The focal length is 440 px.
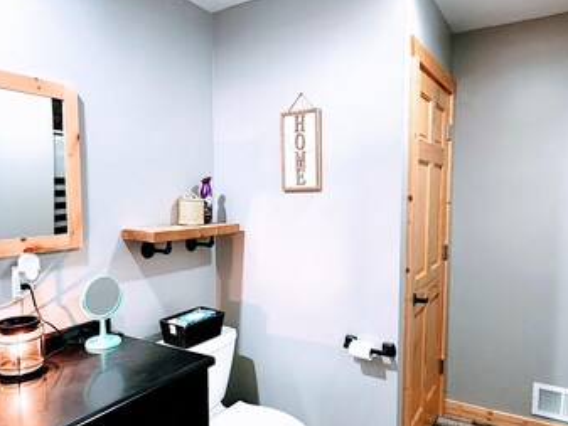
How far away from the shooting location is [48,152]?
1532mm

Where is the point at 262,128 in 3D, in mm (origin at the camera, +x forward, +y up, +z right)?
(2244, 426, -122)

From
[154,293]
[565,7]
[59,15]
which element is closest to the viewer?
[59,15]

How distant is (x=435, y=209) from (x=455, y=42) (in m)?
1.09

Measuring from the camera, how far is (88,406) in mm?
1115

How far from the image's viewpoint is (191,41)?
224 cm

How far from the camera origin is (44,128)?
1.52m

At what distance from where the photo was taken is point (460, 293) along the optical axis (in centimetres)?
287

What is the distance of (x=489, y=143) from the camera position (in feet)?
9.10

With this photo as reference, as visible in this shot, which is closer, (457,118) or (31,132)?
(31,132)

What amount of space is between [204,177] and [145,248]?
55 cm

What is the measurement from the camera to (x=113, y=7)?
1828 mm

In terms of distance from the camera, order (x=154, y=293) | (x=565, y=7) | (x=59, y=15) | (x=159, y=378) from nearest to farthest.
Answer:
(x=159, y=378)
(x=59, y=15)
(x=154, y=293)
(x=565, y=7)

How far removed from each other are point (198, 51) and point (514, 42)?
184 centimetres

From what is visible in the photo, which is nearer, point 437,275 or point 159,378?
point 159,378

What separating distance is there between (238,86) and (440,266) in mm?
1602

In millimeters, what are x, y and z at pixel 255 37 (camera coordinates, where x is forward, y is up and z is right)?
(2255, 888, -156)

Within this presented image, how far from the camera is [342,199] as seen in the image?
6.78ft

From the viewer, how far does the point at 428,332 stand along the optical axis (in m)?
2.51

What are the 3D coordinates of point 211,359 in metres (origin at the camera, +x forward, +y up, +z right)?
(1.50, -0.52, -0.26)

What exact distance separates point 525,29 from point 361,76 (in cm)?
131

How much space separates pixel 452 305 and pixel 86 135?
2404 mm

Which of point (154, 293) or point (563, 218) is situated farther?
point (563, 218)
